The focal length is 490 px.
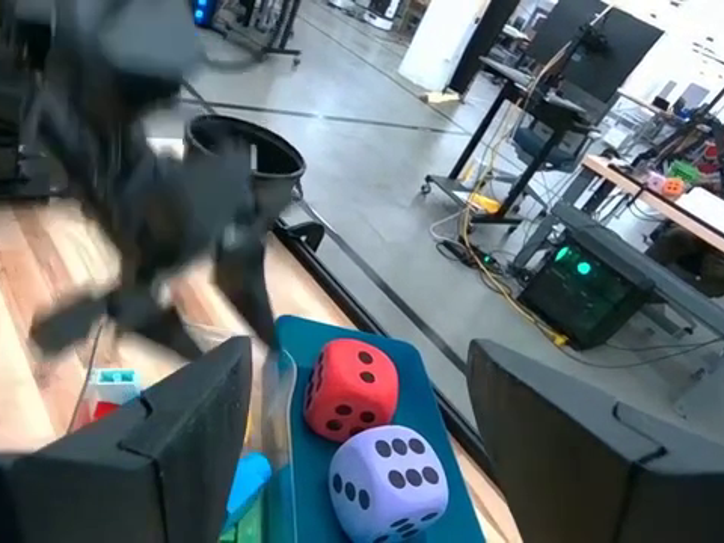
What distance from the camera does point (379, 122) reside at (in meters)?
5.050

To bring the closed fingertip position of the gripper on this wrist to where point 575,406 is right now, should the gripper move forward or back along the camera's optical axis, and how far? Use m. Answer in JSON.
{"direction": "back", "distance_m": 0.034}

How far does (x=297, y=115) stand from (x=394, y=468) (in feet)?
13.916

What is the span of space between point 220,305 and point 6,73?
350 mm

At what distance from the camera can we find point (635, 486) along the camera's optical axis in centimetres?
6.1

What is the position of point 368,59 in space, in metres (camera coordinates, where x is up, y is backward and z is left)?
(2.741, -6.362, -0.070)

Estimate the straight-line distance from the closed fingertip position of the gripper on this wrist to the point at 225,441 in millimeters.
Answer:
37

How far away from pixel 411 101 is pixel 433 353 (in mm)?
4227

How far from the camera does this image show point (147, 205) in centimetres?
26.2

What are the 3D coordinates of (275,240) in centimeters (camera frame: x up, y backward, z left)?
(5.0, -78.7, 14.3)

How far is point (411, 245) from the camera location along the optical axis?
3224 millimetres

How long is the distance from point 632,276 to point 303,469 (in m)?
2.808

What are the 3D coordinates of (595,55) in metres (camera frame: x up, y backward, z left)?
(1.275, -3.013, -1.362)

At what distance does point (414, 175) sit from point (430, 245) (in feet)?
3.603

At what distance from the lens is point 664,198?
261.1 centimetres

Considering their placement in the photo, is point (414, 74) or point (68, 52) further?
point (414, 74)

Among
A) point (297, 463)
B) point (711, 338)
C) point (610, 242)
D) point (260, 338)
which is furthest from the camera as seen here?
point (711, 338)

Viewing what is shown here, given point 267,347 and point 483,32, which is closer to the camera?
point 267,347

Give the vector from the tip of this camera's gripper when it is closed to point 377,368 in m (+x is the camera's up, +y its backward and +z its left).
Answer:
(-0.084, -0.413, -0.015)

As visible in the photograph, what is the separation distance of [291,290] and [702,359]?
3854mm

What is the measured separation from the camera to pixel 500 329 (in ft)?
9.374

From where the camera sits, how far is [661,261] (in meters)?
3.017

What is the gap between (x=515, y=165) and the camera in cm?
428.1

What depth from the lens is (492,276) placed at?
133.68 inches

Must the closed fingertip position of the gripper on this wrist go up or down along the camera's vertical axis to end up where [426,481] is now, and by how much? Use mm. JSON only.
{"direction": "down", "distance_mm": 166}

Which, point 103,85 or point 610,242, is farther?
point 610,242

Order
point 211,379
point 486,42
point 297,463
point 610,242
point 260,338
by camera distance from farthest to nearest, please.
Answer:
point 486,42 > point 610,242 > point 297,463 > point 260,338 > point 211,379
